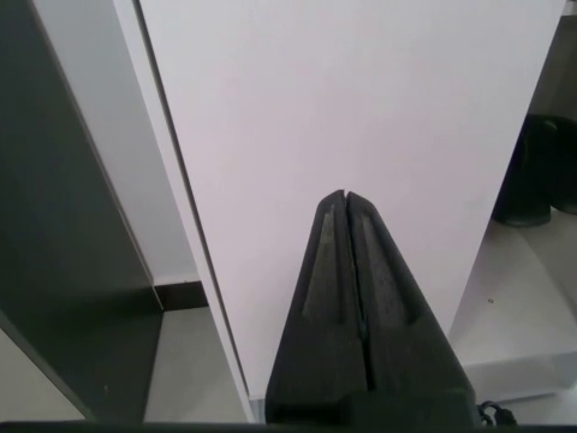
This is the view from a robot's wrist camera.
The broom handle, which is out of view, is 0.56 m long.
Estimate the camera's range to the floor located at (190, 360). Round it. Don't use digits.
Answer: Twenty-nine inches.
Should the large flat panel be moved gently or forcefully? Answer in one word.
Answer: Gently
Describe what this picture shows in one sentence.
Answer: A closed black gripper points toward a large plain white panel, with a pale floor to the left and a white shelf-like surface holding dark items to the right.
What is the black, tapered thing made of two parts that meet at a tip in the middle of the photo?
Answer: The gripper's closed fingers
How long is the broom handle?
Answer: 0.56 m
